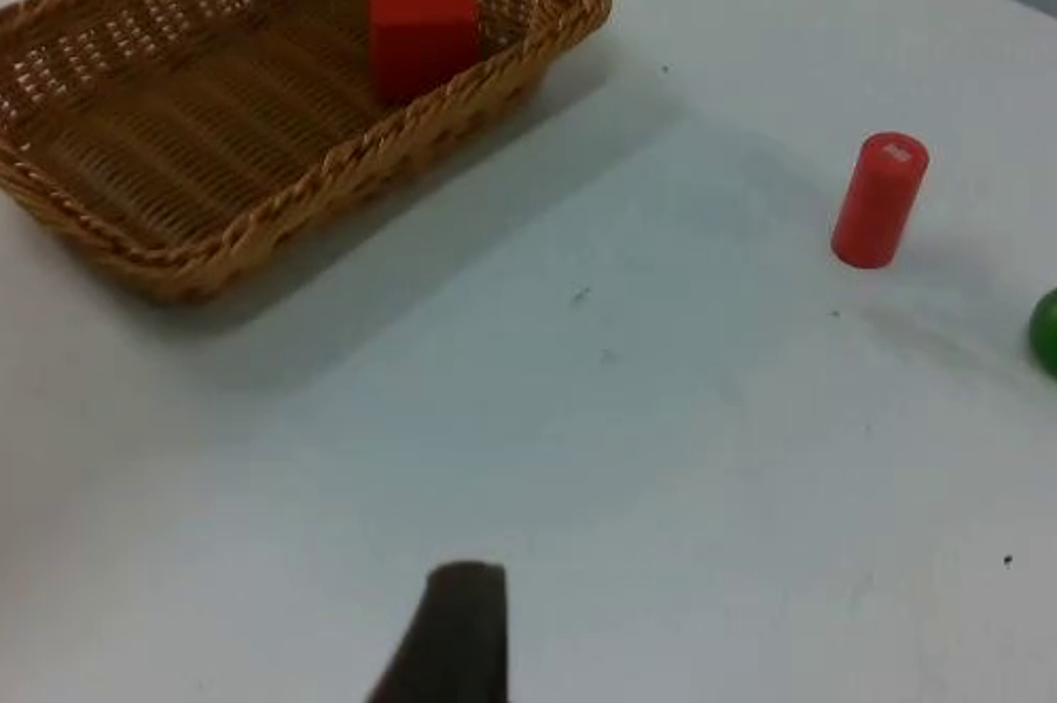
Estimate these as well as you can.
- the cube @ (426, 24) ↔ the basket @ (384, 161) distance: 3.2 inches.
- the cylinder @ (880, 200) - width: 1.1 inches.
- length estimate for the cylinder @ (880, 200): 2.6 inches.
- the basket @ (384, 161) depth value: 22.2 inches.
